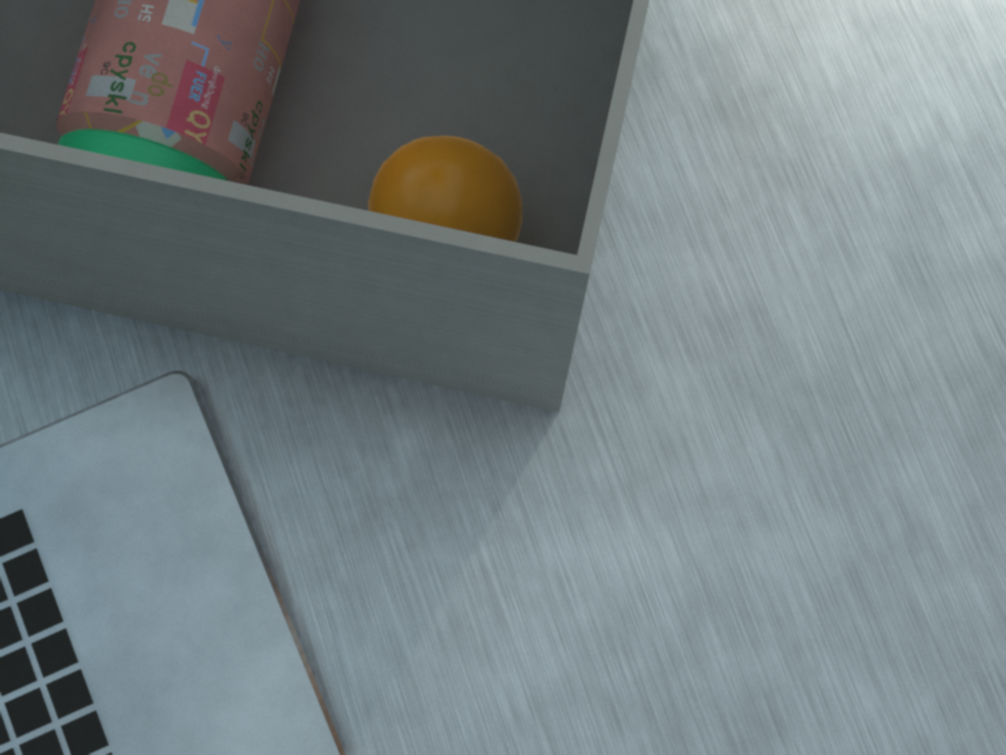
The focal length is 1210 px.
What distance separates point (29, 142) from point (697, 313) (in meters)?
0.318

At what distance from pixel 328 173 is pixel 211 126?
0.081 meters

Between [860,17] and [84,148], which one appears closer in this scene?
[84,148]

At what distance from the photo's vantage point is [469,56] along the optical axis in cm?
59.6

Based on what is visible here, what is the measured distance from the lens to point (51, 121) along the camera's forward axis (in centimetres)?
59.1

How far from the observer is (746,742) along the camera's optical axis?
1.743 feet

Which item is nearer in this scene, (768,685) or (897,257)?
(768,685)

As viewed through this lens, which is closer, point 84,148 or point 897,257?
point 84,148

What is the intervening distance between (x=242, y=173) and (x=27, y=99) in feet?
0.455

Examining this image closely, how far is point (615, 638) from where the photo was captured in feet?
1.774

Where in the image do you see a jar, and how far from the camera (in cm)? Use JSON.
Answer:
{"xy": [178, 83], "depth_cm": 50.6}

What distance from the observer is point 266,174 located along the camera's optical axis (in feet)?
1.917

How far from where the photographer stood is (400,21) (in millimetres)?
601

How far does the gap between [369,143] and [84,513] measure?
0.713 feet

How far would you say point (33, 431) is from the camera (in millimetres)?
551

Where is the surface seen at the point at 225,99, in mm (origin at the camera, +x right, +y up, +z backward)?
(-118, 118, -518)

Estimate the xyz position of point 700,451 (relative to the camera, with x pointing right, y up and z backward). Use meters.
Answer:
(0.091, -0.034, -0.558)

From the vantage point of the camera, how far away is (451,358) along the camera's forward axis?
1.639ft
